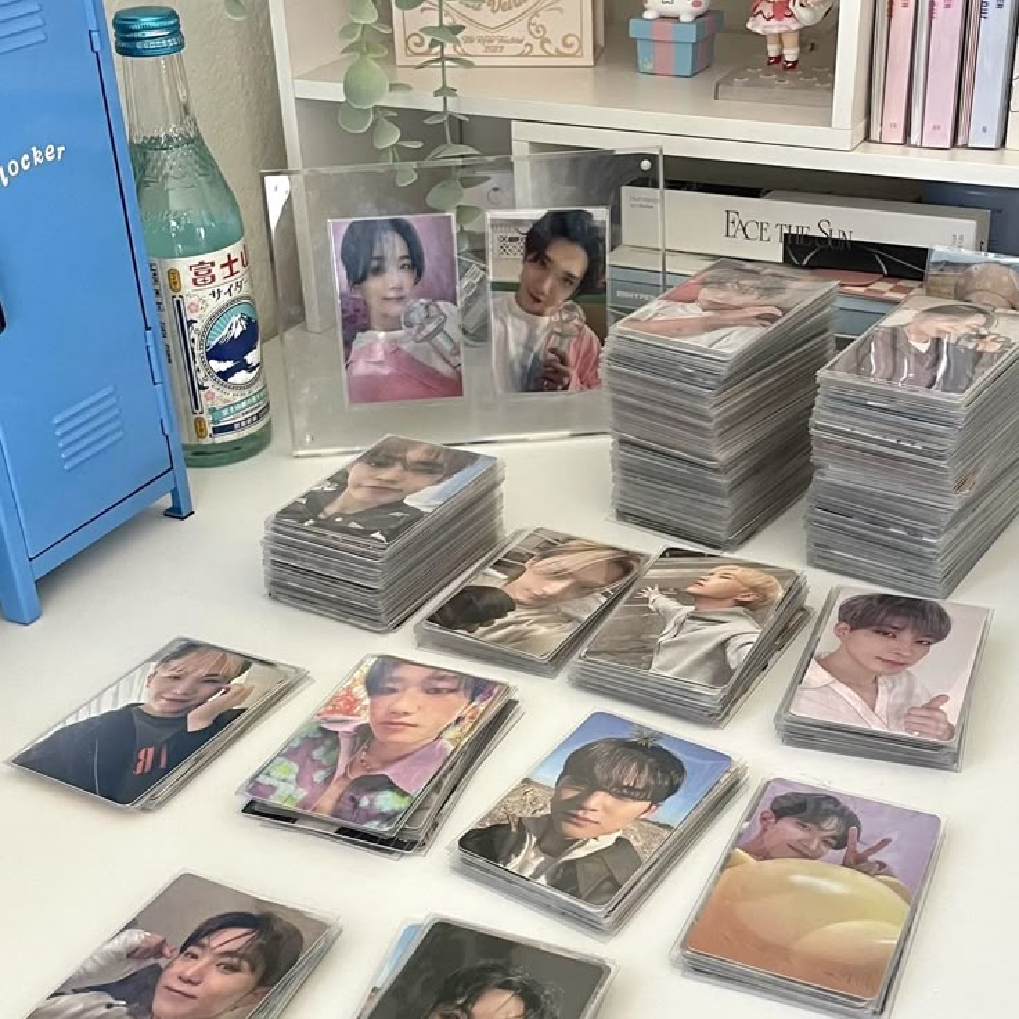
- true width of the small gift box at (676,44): 1.5 inches
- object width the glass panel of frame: 7.6 inches
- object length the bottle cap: 1.2 inches
